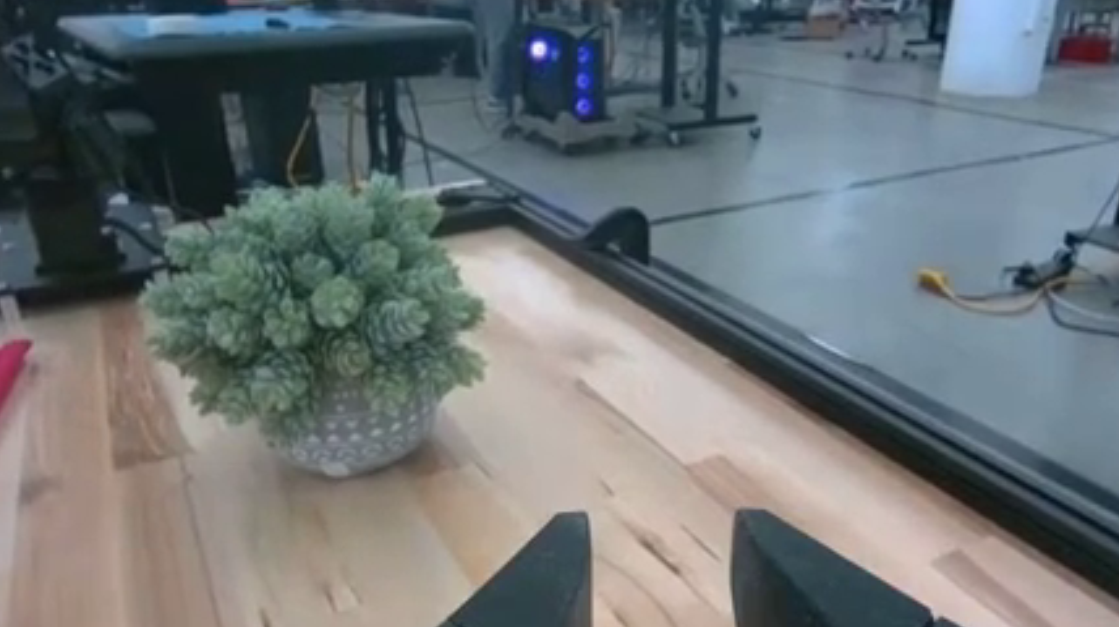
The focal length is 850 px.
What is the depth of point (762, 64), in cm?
574.9
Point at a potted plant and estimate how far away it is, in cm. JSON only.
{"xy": [312, 309], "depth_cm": 35.3}
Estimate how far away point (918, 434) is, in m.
0.43
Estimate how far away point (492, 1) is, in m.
4.28
